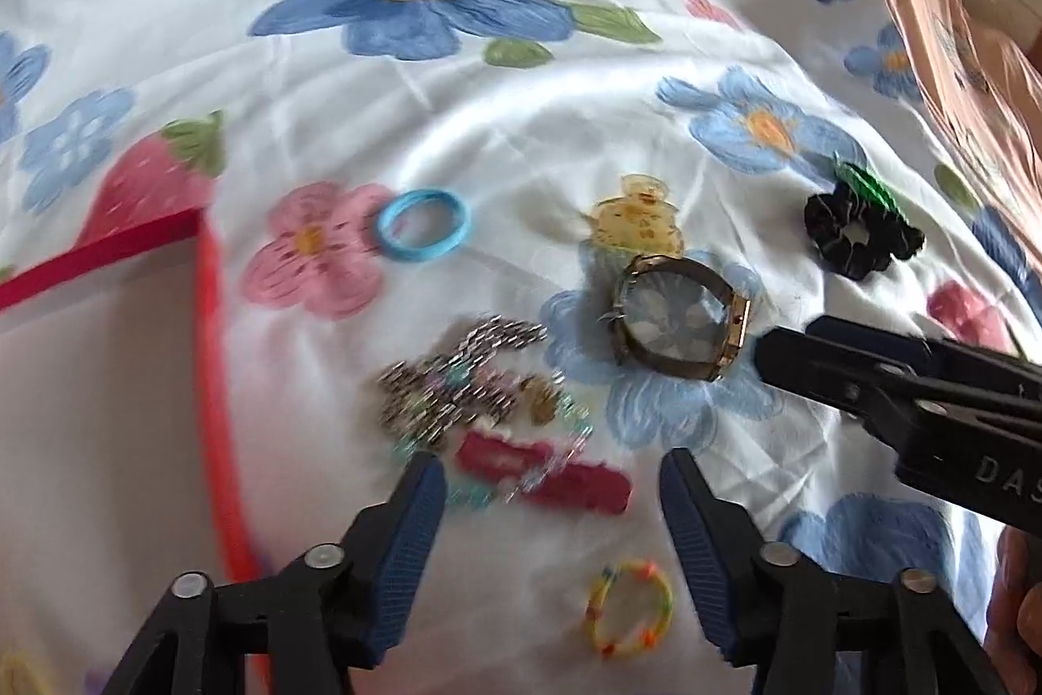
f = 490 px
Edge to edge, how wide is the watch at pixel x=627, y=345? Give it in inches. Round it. Approx. 2 in.
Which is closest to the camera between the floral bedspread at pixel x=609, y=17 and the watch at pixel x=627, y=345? The watch.
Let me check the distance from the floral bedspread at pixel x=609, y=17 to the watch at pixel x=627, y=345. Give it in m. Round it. Approx. 0.33 m.
